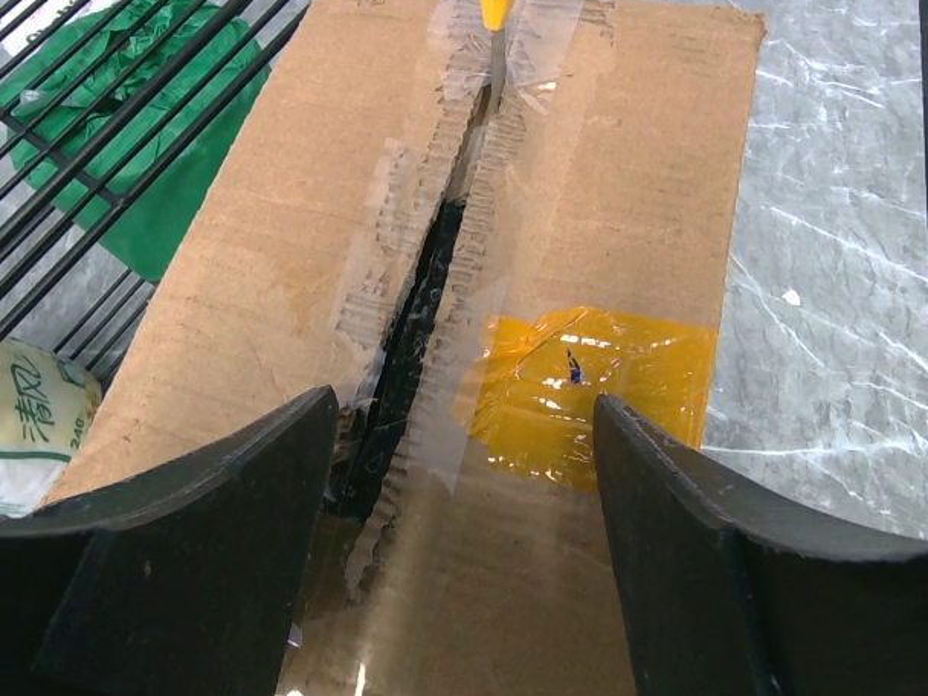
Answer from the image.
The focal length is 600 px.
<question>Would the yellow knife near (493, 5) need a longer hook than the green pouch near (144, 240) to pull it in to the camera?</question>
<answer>No</answer>
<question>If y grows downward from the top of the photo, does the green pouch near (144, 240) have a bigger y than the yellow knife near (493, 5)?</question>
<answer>Yes</answer>
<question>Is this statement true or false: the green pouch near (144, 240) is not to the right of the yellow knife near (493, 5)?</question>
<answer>True</answer>
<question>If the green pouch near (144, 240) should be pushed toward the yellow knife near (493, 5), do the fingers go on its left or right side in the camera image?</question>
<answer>Left</answer>
